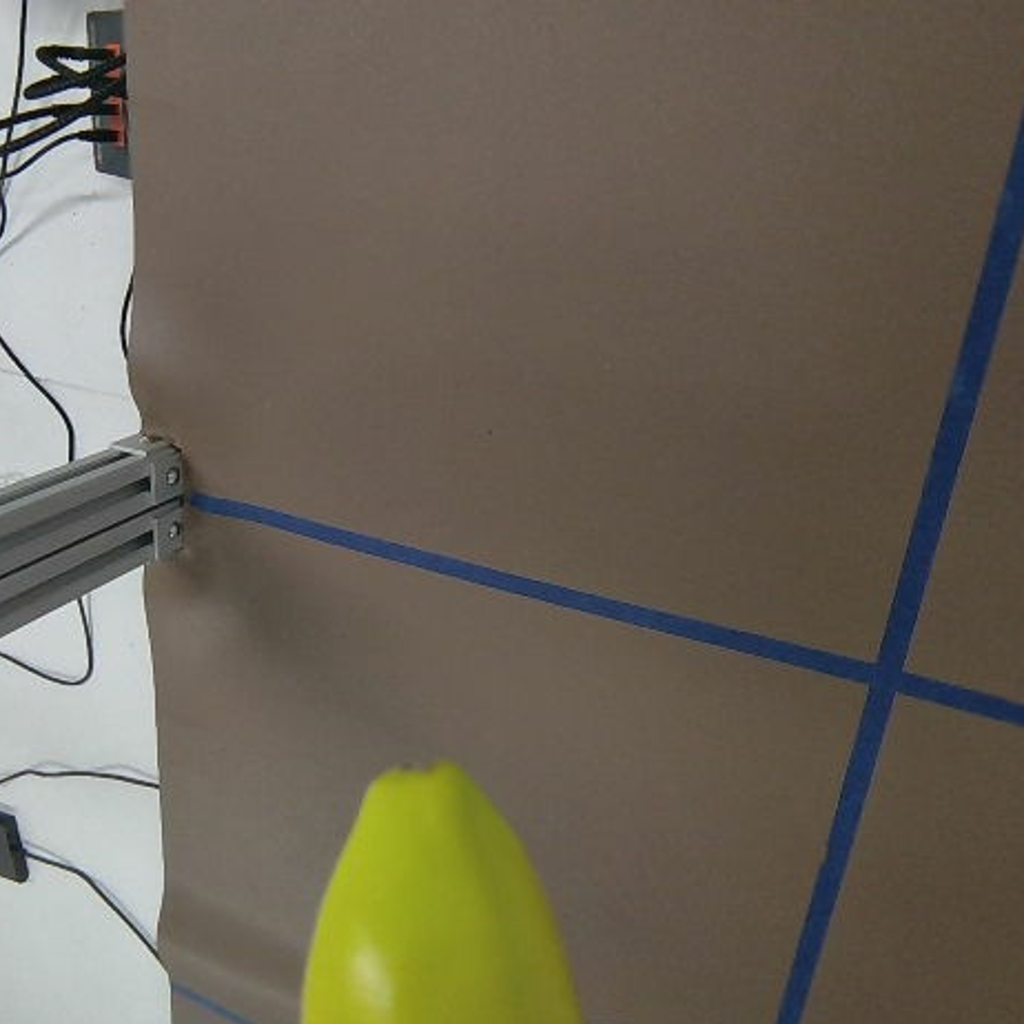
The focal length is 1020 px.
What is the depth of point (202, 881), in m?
0.70
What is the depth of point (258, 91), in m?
0.48
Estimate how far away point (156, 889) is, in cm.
91.0
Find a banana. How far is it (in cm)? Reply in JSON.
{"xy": [439, 965], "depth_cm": 15.3}
